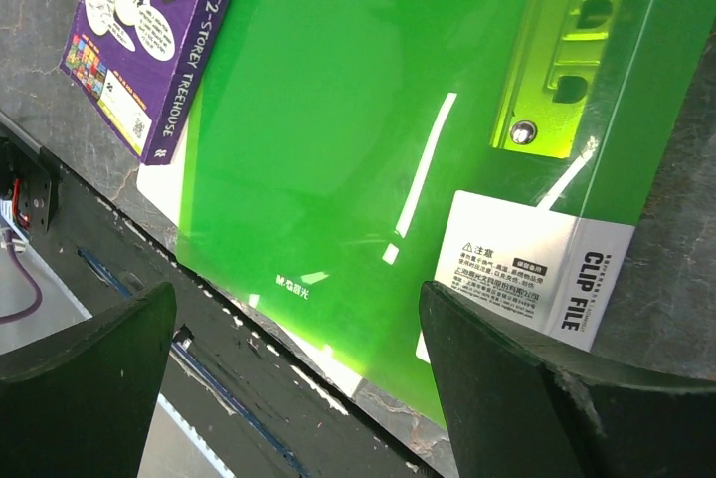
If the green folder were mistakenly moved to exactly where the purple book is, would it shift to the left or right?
left
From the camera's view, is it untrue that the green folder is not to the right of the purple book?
yes
